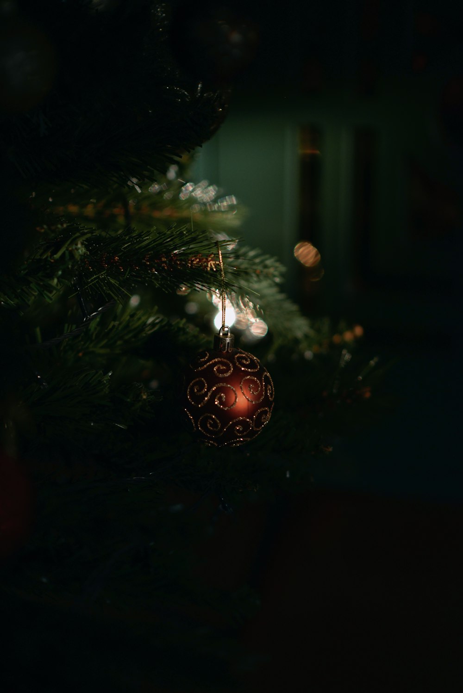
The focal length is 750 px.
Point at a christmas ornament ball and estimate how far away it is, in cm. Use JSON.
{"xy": [227, 394], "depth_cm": 48.8}
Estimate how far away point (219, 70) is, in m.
0.554
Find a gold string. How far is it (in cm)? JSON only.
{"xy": [222, 285], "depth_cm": 48.2}
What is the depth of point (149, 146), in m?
0.451
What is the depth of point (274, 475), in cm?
53.8
